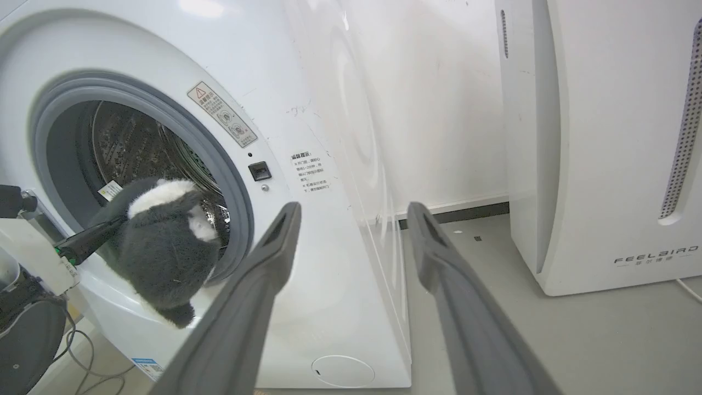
Operator: Guess how far the white FEELBIRD appliance near (x=614, y=137) is from the lens.
Robot: 0.368 meters
Operator: Guess how far the washing machine near (x=307, y=110) is from the lens.
Robot: 0.262 meters
Operator: Guess how far the point at (x=636, y=365) is from the lens.
Robot: 0.416 meters
Operator: Guess how far the point at (x=400, y=283) is from the lens.
Robot: 0.588 meters
Operator: Guess how far the point at (x=586, y=236) is from the lens.
Robot: 0.461 meters
Operator: Guess how far the point at (x=414, y=325) is from the lens.
Robot: 0.613 meters
Operator: Using depth, how far is the washing machine near (x=307, y=110) from the white FEELBIRD appliance near (x=614, y=137)?
Robot: 0.432 meters
